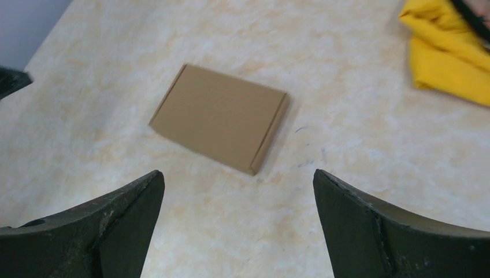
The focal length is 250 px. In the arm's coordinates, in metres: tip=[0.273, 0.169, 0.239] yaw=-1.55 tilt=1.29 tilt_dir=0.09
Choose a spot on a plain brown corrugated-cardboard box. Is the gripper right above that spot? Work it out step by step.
Plain brown corrugated-cardboard box: at (220, 112)
Going straight down, the gripper lands at: (277, 218)
Error right in the picture ≈ -0.079 m
Error up in the picture ≈ 0.160 m
Picture right, in the arm's axes = (cos(yaw), sin(yaw)) = (cos(-1.55), sin(-1.55)) = (0.021, -1.000)
Picture up, in the arm's axes = (-sin(yaw), cos(yaw)) = (1.000, 0.021)
Move = error right · picture right + error up · picture up = -0.079 · (0.021, -1.000) + 0.160 · (1.000, 0.021) = (0.158, 0.082) m
Target = tip + move = (0.273, 0.169) + (0.158, 0.082) = (0.431, 0.251) m
Distance to move = √(0.158² + 0.082²) = 0.178 m
Lined up (within 0.02 m)? 0.178 ≥ 0.02, so no
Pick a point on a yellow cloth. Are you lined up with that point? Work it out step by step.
Yellow cloth: at (449, 58)
Going straight down, the gripper lands at: (277, 218)
Error right in the picture ≈ 0.256 m
Error up in the picture ≈ 0.205 m
Picture right, in the arm's axes = (cos(yaw), sin(yaw)) = (cos(-1.55), sin(-1.55)) = (0.021, -1.000)
Picture up, in the arm's axes = (-sin(yaw), cos(yaw)) = (1.000, 0.021)
Move = error right · picture right + error up · picture up = 0.256 · (0.021, -1.000) + 0.205 · (1.000, 0.021) = (0.210, -0.252) m
Target = tip + move = (0.273, 0.169) + (0.210, -0.252) = (0.483, -0.083) m
Distance to move = √(0.210² + (-0.252)²) = 0.328 m
Lined up (within 0.02 m)? 0.328 ≥ 0.02, so no
